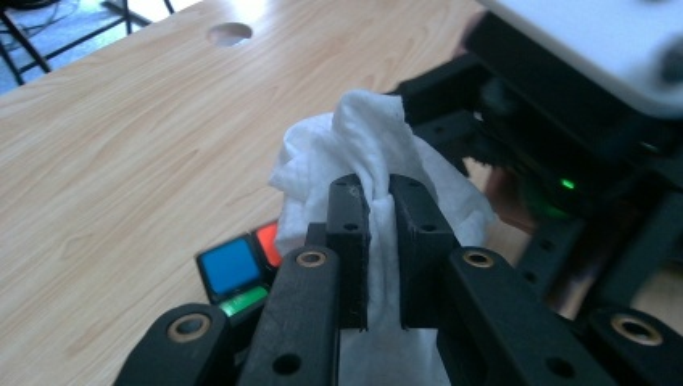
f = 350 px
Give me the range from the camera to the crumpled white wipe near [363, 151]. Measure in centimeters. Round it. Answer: Approx. 10 cm.
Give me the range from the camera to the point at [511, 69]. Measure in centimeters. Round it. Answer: Approx. 8 cm.
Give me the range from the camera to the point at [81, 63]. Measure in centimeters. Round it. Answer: Approx. 34 cm.
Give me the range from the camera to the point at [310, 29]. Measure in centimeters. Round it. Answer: Approx. 39 cm.
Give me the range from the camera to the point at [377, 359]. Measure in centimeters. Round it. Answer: Approx. 9 cm.
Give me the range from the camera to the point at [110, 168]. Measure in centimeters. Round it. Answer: Approx. 26 cm.
